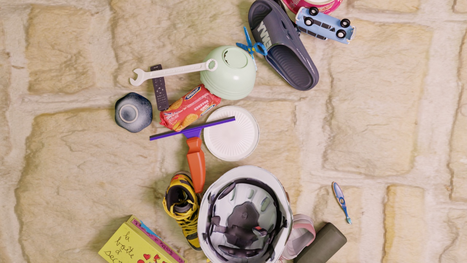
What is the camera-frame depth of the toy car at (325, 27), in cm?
84.2
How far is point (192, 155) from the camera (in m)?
0.87
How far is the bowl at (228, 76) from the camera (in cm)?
84.9
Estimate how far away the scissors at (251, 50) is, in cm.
87.4
